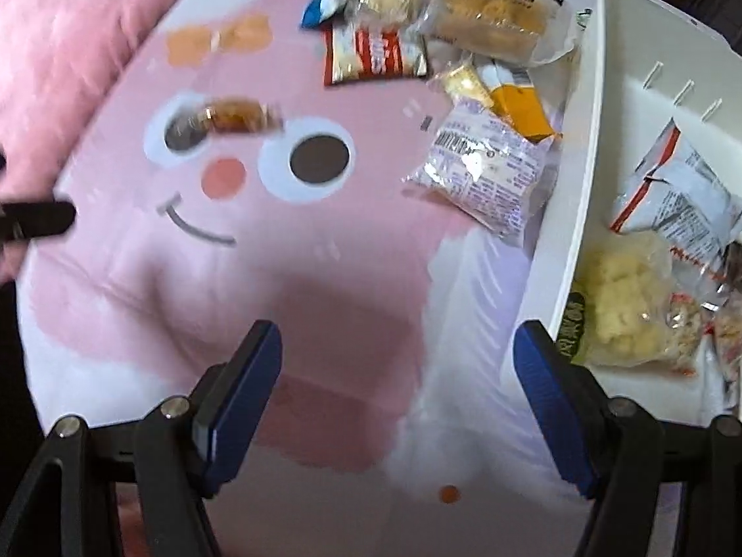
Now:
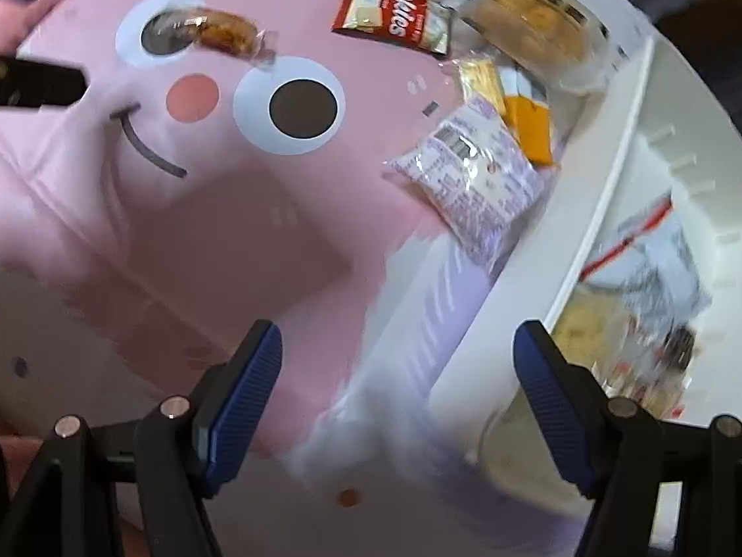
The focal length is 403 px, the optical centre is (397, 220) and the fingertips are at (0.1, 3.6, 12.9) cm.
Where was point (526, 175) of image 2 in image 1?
[525, 150]
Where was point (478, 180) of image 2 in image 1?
[483, 168]
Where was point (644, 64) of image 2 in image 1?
[599, 14]
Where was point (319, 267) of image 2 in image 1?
[370, 288]
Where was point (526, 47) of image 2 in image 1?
[494, 41]
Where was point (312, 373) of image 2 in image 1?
[388, 383]
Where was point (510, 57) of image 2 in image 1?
[484, 55]
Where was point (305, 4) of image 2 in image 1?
[294, 72]
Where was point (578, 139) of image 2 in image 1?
[570, 105]
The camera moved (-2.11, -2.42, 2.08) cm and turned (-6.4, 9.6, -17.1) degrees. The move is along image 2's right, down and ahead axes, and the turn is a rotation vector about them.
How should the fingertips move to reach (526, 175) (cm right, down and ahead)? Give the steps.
In image 1: (525, 150)
Lens distortion: small
With the camera's turn undone = (525, 150) rotated by (6.4, -9.6, 17.1) degrees = (477, 138)
Parallax in x = 477 - 526 = -49 px
Pixels from centre = 477 - 397 = 80 px
Depth = (focal length · move right - pixels from centre · move ahead) / parallax = (403 · (-2.11) - 80 · 2.08) / (-49) = (-850.33 - 166.4) / (-49) = -1016.73 / (-49) = 20.7 cm
Right of the camera ≈ 6.9 cm
Down from the camera ≈ -2.4 cm
Offset = (right, down, depth) - fingertips = (6.9, -2.4, 20.7) - (0.1, 3.6, 12.9) = (6.8, -6.0, 7.8) cm
Between the fingers? no
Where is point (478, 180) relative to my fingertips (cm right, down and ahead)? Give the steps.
In image 1: (483, 168)
Lens distortion: small
With the camera's turn undone = (483, 168) rotated by (6.4, -9.6, 17.1) degrees = (434, 142)
Parallax in x = 434 - 478 = -44 px
Pixels from centre = 434 - 397 = 37 px
Depth = (focal length · move right - pixels from centre · move ahead) / parallax = (403 · (-2.11) - 37 · 2.08) / (-44) = (-850.33 - 76.96) / (-44) = -927.29 / (-44) = 21.1 cm
Right of the camera = (x - centre x) · depth / focal length = (478 - 397) · 21.1 / 403 = 4.2 cm
Down from the camera = (y - centre y) · depth / focal length = (180 - 220) · 21.1 / 403 = -2.1 cm
Offset = (right, down, depth) - fingertips = (4.2, -2.1, 21.1) - (0.1, 3.6, 12.9) = (4.1, -5.7, 8.2) cm
Between the fingers? no
